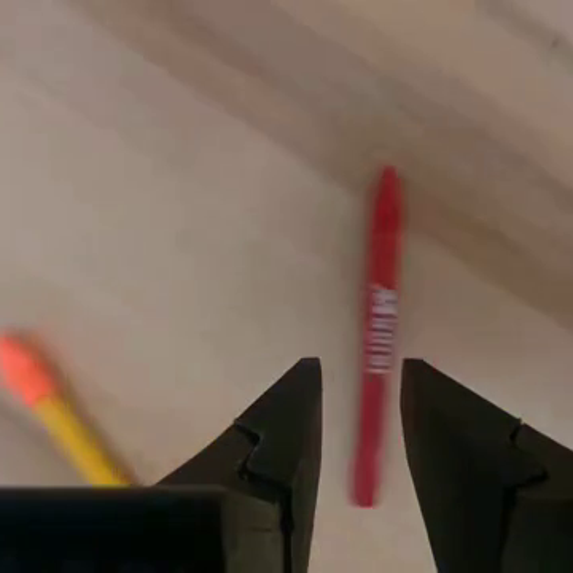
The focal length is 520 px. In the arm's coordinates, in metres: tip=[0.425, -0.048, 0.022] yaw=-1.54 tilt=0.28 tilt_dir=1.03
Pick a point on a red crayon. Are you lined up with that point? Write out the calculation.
Red crayon: pixel (387, 217)
Going straight down, the gripper lands at: (381, 343)
Gap right in the image ≈ 0.000 m
Gap up in the image ≈ 0.032 m
Image right, in the arm's axes = (cos(yaw), sin(yaw)) = (cos(-1.54), sin(-1.54)) = (0.031, -1.000)
Image up, in the arm's axes = (-sin(yaw), cos(yaw)) = (1.000, 0.031)
Move = gap right · image right + gap up · image up = 0.000 · (0.031, -1.000) + 0.032 · (1.000, 0.031) = (0.032, 0.001) m
Target = tip + move = (0.425, -0.048) + (0.032, 0.001) = (0.457, -0.047) m
Distance to move = √(0.032² + 0.001²) = 0.032 m
Lined up (within 0.02 m)? 0.032 ≥ 0.02, so no
